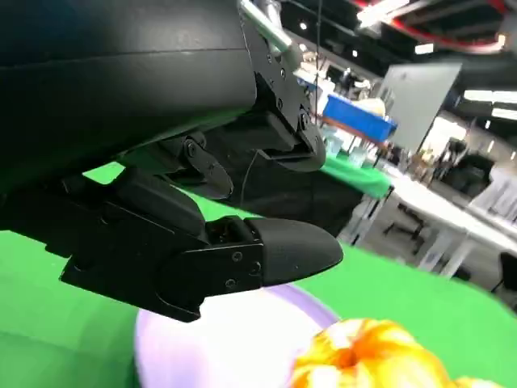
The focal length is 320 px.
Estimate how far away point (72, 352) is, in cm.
19.6
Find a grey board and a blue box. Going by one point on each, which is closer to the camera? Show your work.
Grey board: at (424, 100), depth ≈ 127.7 cm
Blue box: at (359, 117), depth ≈ 105.4 cm
Compare the depths: 105.4 < 127.7
Closer: blue box
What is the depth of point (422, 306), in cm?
46.4
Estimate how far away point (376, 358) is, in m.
0.218
